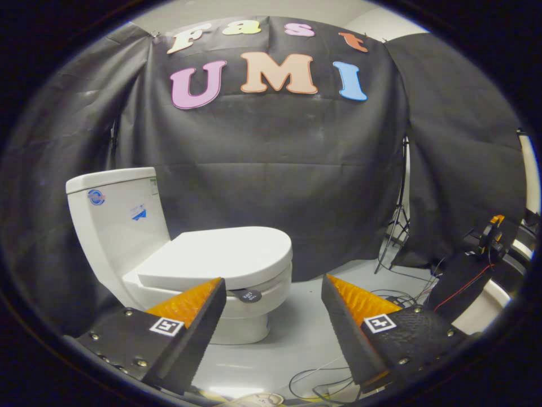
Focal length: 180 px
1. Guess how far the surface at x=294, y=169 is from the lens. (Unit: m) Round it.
Its depth is about 0.79 m.
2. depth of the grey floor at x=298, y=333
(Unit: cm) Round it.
That's 56 cm.
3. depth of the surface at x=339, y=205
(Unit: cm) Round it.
Roughly 84 cm.
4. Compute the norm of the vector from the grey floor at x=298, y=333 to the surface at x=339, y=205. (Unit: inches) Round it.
Best guess: 27 in.
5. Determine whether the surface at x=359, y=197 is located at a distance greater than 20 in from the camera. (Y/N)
Y.
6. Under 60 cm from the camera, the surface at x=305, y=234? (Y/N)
N.
